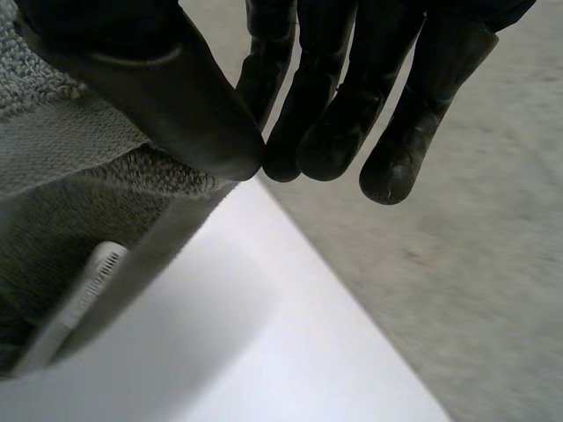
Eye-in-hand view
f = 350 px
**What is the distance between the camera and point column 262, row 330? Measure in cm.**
31.1 cm, roughly.

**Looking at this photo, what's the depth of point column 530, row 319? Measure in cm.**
It's roughly 44.2 cm from the lens.

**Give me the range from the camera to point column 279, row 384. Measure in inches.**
It's 11.0 in away.

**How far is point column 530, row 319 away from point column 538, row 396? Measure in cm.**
My estimate is 10.3 cm.

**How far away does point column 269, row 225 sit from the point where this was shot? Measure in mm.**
That's 478 mm.

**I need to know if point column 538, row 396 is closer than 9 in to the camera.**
no

